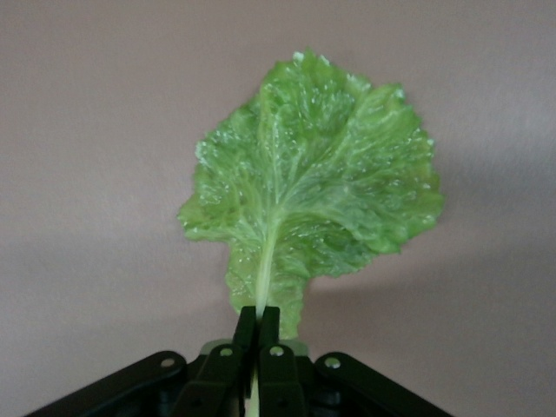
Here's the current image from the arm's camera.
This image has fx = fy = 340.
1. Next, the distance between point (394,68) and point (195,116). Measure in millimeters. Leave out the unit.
110
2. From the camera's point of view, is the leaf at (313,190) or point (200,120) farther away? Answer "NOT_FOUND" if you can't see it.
point (200,120)
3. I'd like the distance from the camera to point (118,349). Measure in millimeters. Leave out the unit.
200
